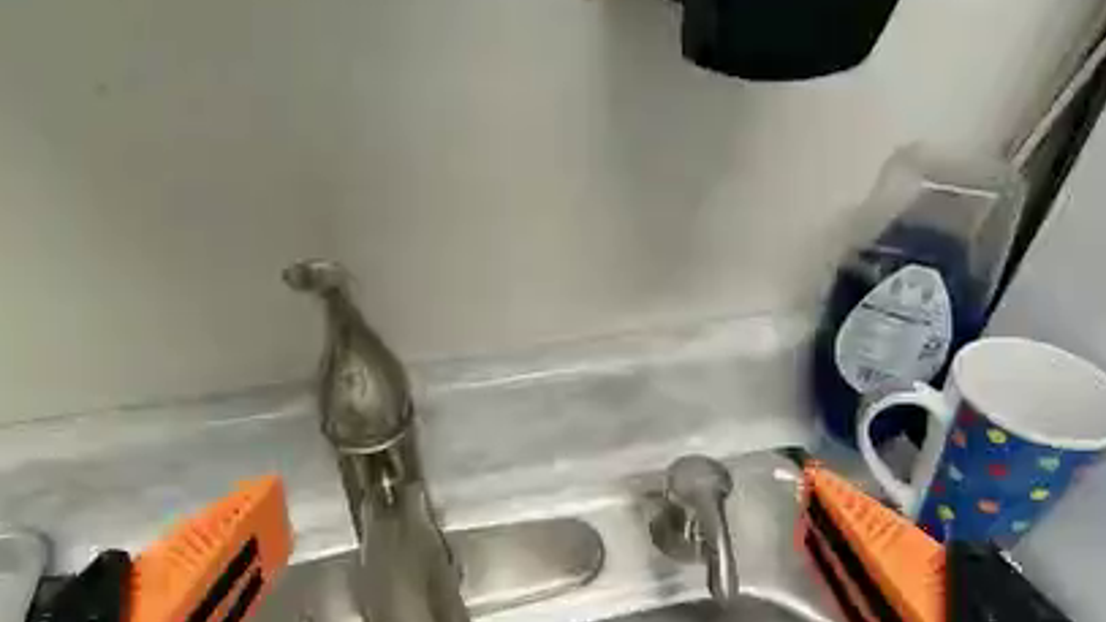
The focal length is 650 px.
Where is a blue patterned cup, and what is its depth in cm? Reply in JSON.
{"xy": [1028, 414], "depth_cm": 35.7}
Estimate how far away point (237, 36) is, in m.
0.30
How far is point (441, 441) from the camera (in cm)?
47.0
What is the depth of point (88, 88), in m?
0.30
